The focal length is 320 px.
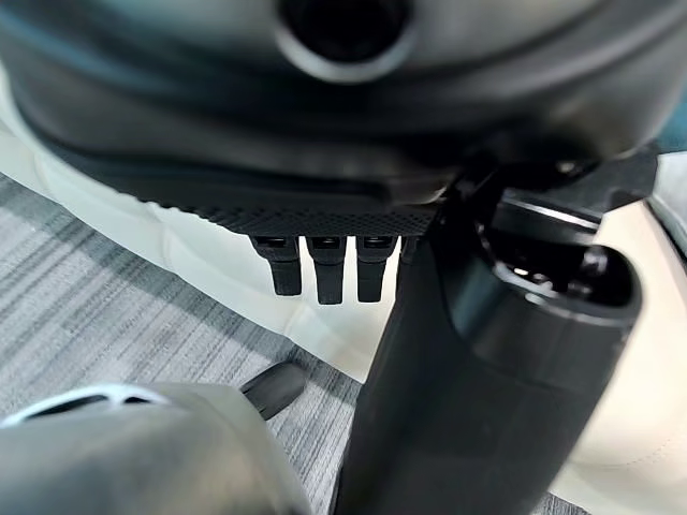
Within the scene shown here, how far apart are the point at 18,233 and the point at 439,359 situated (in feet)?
2.88

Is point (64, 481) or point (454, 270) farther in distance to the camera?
point (64, 481)

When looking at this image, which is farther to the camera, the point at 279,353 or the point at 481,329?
the point at 279,353

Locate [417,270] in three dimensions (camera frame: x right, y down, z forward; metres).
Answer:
(0.013, 0.000, 0.072)

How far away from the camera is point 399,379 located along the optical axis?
0.07 m

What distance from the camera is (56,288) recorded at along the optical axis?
60.5 cm

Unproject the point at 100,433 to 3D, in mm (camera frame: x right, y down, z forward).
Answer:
(-128, 81, 160)

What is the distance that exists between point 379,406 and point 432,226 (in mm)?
45

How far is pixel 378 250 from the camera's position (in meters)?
0.13

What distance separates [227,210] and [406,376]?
5.4cm

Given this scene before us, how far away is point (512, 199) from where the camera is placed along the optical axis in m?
0.06

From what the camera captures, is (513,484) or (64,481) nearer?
(513,484)

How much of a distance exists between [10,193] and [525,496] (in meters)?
0.95

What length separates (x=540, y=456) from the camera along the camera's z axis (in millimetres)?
64

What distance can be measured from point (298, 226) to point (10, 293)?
794mm

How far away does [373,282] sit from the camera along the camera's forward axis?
0.525 feet

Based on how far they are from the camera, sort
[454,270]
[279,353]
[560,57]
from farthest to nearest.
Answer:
1. [279,353]
2. [454,270]
3. [560,57]

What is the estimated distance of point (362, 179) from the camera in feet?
0.20

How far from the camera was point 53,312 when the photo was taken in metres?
0.59

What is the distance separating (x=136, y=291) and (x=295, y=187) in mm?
709

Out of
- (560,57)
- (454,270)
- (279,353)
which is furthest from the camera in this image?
(279,353)

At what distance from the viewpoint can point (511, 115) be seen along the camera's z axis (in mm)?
47

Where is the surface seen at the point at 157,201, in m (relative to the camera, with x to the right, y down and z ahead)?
(-0.041, -0.014, 0.066)
